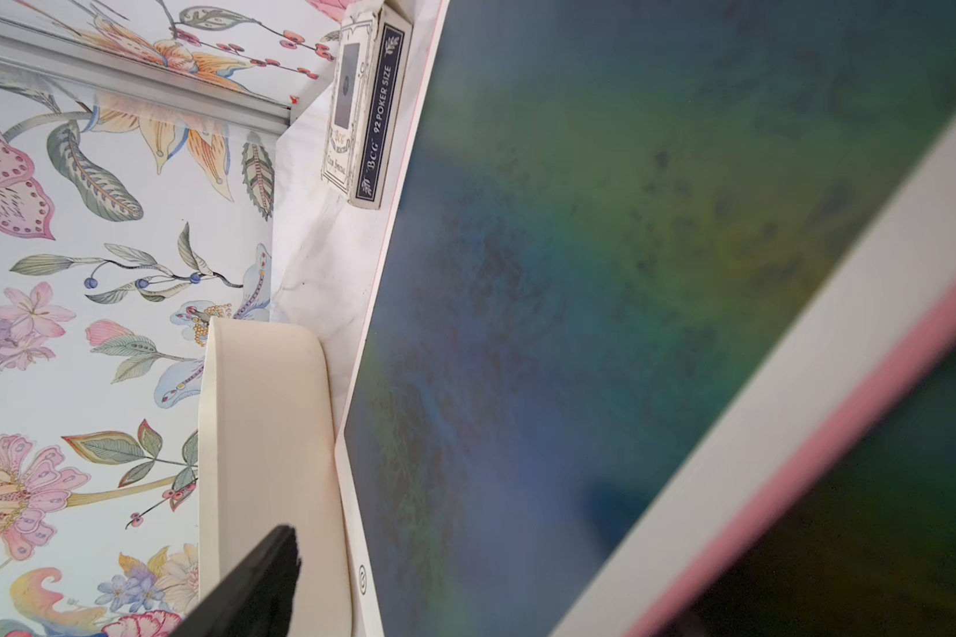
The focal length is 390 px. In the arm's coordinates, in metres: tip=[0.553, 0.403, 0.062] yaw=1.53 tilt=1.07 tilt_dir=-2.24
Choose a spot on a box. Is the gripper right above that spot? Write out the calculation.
Box: pixel (375, 32)
Where the gripper would land: (452, 555)
Offset right in the picture ~ -0.090 m
Offset up in the picture ~ 0.196 m
Picture right, in the arm's axes = (cos(yaw), sin(yaw)) = (cos(1.53), sin(1.53)) = (0.041, 0.999)
Picture up, in the arm's axes = (-sin(yaw), cos(yaw)) = (-0.999, 0.041)
Move = offset right * picture right + offset up * picture up = -0.090 * (0.041, 0.999) + 0.196 * (-0.999, 0.041) = (-0.199, -0.082) m
Goal = tip + move = (0.553, 0.403) + (-0.199, -0.082) = (0.354, 0.321) m
Distance to move = sqrt((-0.199)**2 + (-0.082)**2) = 0.215 m
Lined up (within 0.02 m)? 0.215 >= 0.02, so no
